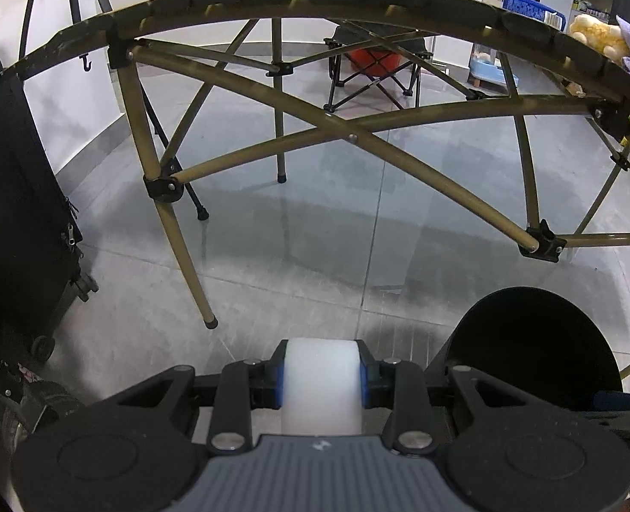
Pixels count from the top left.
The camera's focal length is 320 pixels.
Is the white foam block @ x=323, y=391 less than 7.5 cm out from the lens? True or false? false
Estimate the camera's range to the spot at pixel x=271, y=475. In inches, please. 1.9 in
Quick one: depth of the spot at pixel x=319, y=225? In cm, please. 70.0 cm
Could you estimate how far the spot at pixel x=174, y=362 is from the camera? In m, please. 0.488 m
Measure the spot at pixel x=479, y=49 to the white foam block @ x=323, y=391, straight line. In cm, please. 199.9 cm
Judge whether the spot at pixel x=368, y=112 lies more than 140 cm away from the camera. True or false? false
